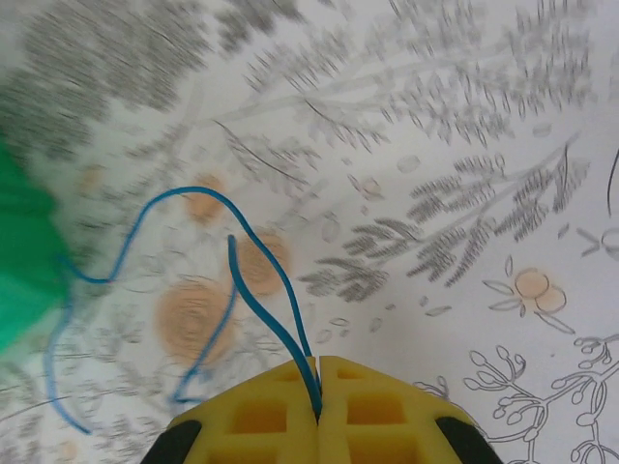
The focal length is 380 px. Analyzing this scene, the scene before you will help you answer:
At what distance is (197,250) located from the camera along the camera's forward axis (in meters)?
0.17

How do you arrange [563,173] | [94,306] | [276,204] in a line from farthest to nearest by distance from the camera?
[94,306]
[276,204]
[563,173]

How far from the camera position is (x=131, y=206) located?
17.9 cm

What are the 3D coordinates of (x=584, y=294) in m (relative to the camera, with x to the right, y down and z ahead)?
(0.093, 0.021, 0.127)

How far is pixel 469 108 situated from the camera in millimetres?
140

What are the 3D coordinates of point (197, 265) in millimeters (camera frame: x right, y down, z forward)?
(-51, 15, 168)

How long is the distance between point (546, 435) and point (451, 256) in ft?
0.23

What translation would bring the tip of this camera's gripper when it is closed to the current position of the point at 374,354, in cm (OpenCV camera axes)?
(2.3, 1.2, 5.2)

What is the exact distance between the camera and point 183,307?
169 millimetres

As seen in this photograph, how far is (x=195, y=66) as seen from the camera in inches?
6.81

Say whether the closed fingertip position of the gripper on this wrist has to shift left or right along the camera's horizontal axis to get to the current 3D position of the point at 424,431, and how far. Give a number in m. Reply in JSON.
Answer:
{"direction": "right", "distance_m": 0.017}

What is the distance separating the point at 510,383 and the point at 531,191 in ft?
0.22

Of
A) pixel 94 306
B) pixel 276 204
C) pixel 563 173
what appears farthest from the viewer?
pixel 94 306

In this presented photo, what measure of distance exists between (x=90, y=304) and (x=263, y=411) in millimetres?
149

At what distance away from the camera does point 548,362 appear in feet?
0.42

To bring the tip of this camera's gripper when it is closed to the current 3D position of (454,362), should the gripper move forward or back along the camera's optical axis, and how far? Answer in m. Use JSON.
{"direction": "forward", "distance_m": 0.045}

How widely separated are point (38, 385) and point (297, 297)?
0.15 meters

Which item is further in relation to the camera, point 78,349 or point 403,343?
point 78,349

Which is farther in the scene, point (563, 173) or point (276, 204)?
point (276, 204)

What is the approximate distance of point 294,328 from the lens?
6.09 inches

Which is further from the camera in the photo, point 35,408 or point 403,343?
point 35,408

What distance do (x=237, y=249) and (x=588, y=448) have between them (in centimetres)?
14.5

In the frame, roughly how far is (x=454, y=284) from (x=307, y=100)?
0.09 meters

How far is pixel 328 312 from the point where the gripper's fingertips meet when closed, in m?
0.06

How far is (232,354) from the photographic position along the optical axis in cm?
16.2

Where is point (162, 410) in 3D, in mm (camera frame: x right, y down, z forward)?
(-68, 81, 170)

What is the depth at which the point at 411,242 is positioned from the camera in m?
0.14
